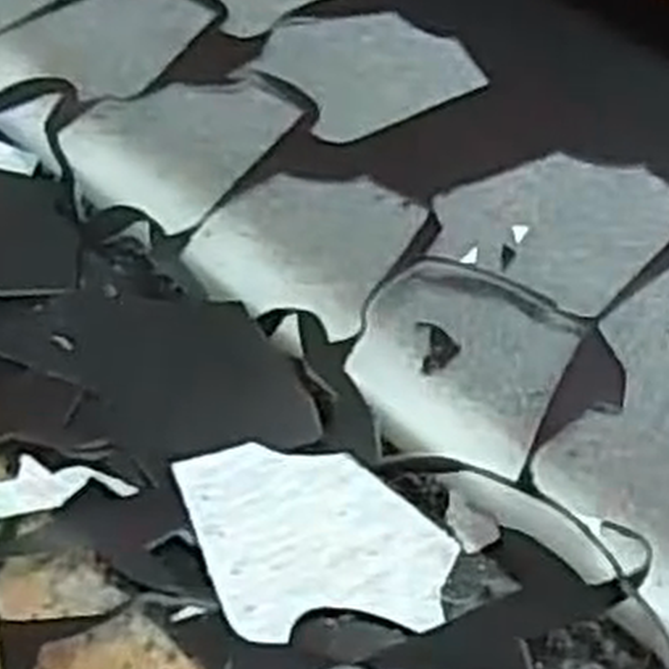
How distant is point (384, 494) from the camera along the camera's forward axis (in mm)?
569

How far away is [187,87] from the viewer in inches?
27.63

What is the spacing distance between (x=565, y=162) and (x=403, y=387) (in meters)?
0.166

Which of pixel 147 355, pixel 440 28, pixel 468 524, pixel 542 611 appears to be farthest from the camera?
pixel 440 28

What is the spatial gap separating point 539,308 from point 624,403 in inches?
2.59

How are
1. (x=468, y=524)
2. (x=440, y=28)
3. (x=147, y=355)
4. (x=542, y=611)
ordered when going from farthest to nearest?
(x=440, y=28) > (x=147, y=355) > (x=468, y=524) > (x=542, y=611)

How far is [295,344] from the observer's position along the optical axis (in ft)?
1.951

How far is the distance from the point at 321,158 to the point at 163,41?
138 mm

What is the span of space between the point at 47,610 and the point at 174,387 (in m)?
0.130

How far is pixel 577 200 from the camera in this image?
0.625 meters

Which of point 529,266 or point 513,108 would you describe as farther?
point 513,108

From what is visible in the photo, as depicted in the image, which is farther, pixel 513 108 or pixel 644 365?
pixel 513 108

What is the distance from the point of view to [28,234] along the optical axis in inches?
27.31

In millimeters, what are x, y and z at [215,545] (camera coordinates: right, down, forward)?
(-54, 96, 548)

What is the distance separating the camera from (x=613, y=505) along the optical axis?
52.0 cm

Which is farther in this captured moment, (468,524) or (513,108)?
(513,108)

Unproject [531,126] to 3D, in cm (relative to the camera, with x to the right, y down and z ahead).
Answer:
(10.9, -11.5, 66.1)

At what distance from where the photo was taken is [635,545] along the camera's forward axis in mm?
499

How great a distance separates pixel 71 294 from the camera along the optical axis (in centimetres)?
66.8

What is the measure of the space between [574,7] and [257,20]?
19.0 centimetres

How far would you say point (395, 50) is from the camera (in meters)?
0.704

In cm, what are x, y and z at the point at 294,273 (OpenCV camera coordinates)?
(-2.0, -3.1, 61.7)

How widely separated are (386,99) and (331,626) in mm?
305
